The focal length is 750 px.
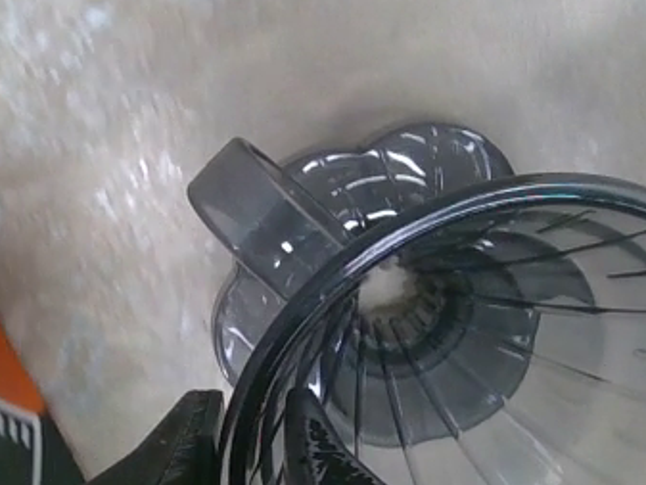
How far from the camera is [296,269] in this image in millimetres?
122

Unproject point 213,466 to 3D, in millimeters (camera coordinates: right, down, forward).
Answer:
(-18, 36, 118)

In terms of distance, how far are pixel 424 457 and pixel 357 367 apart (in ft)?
0.086

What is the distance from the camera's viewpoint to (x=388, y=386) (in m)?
0.181

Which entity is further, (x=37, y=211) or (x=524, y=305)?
(x=37, y=211)

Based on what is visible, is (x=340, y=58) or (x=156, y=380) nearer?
(x=340, y=58)

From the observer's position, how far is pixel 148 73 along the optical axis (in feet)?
0.618

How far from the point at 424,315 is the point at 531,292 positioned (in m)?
0.028

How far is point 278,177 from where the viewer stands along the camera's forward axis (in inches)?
5.13

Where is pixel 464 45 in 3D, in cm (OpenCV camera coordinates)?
(3.5, -4.9, 19.1)

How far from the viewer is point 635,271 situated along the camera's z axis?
0.148 meters

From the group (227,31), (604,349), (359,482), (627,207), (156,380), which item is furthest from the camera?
(156,380)

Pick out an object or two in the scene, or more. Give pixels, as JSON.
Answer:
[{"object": "smoky clear dripper", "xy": [531, 332]}]

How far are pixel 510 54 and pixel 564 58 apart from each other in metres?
0.014

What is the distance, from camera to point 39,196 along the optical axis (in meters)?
0.197

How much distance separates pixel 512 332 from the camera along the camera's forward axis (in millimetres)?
177

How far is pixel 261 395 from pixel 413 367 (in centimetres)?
7.5

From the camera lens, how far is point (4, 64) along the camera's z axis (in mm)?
185
